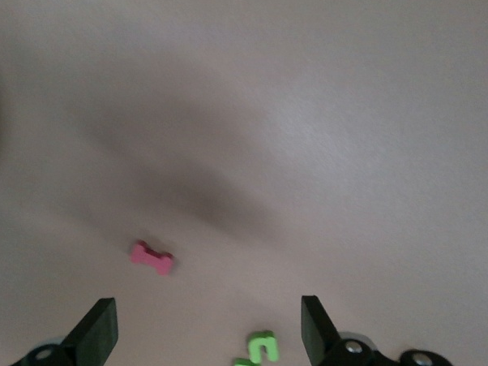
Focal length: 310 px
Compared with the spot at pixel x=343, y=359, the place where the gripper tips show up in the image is higher.
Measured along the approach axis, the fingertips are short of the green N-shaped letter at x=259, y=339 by 9.0 centimetres.
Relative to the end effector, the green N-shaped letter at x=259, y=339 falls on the right.
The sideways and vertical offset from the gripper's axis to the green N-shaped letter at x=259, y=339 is 3.6 centimetres right and 7.9 centimetres down.
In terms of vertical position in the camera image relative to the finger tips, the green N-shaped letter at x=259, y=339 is further down.
